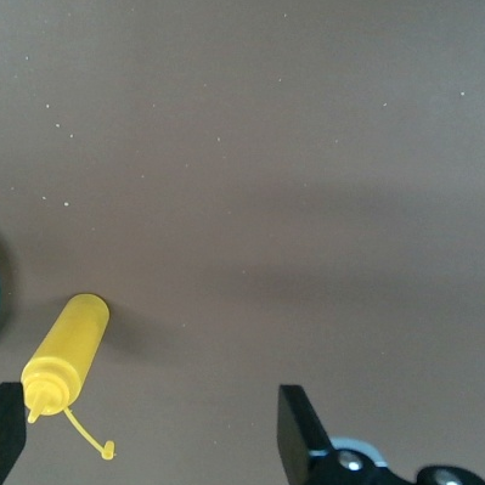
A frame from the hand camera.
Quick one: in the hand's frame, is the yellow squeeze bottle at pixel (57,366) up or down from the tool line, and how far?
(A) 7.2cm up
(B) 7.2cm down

(B)

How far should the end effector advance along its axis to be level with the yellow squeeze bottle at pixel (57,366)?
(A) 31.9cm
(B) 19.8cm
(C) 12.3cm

(B)

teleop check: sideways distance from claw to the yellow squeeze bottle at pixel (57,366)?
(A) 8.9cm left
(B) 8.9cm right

(A)

